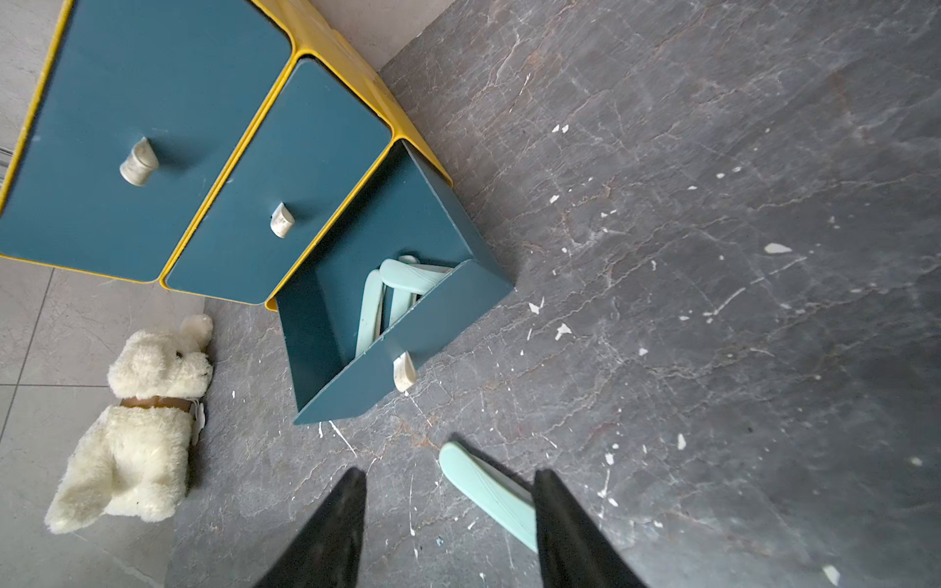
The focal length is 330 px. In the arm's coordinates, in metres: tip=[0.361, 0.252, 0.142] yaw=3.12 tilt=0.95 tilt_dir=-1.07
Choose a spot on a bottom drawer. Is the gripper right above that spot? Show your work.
Bottom drawer: pixel (407, 217)
Spot straight below the gripper: (580, 446)
Error right in the picture ≈ -0.135 m
Error up in the picture ≈ 0.181 m
Picture right, in the arm's axes = (cos(yaw), sin(yaw)) = (cos(3.12), sin(3.12)) = (-1.000, 0.022)
Picture up, in the arm's axes = (-sin(yaw), cos(yaw)) = (-0.022, -1.000)
Move = error right * picture right + error up * picture up = -0.135 * (-1.000, 0.022) + 0.181 * (-0.022, -1.000) = (0.131, -0.184) m
Goal = tip + move = (0.361, 0.252) + (0.131, -0.184) = (0.492, 0.068) m
Length of the move = sqrt(0.131^2 + (-0.184)^2) = 0.226 m
Lined up (within 0.02 m)? 0.226 >= 0.02, so no
